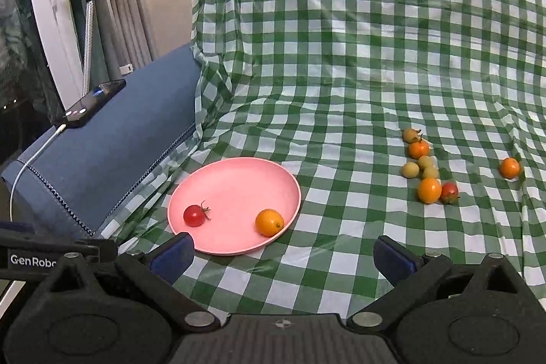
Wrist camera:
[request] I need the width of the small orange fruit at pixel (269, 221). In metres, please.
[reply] About 0.037 m, judging by the image.
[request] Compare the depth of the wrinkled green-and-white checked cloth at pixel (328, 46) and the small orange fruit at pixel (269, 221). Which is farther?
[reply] The wrinkled green-and-white checked cloth lies farther out.
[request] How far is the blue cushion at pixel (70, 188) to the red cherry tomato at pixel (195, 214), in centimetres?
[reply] About 19.0 cm.
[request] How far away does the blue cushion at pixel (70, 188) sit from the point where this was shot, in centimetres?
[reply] 31.1 cm from the camera.
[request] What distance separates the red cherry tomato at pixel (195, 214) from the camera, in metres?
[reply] Maybe 0.390 m.
